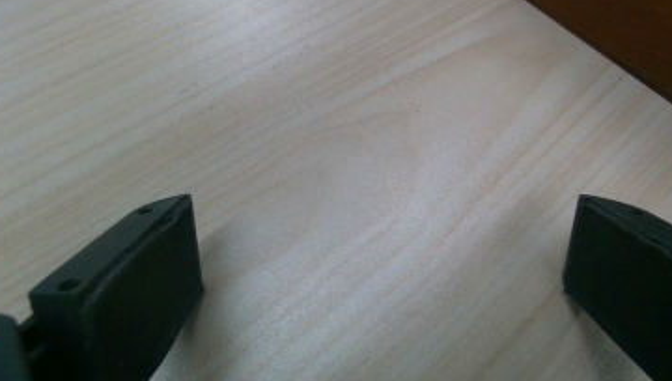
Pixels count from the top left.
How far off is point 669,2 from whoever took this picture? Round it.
5 inches.
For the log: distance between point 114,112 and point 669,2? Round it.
7 inches or so.
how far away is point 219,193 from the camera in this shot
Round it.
5 inches from the camera.
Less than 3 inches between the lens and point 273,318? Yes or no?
No
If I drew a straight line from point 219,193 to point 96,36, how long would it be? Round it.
Roughly 3 inches in a straight line.
